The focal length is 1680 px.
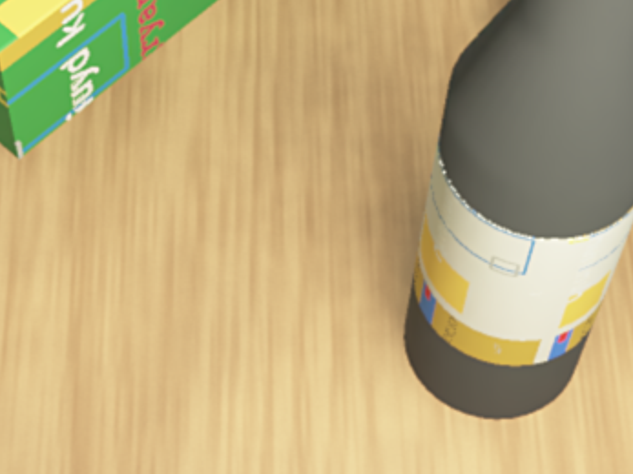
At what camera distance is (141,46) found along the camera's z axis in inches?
24.34

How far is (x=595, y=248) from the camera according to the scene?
0.47m

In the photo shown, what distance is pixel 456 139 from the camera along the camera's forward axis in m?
0.45

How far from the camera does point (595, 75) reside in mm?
415

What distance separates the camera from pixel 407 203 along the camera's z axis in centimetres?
59.9

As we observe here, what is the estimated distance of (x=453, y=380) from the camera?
21.33 inches

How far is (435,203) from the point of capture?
48.6 cm

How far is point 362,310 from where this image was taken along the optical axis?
0.57 meters

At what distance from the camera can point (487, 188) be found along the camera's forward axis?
44.9 cm
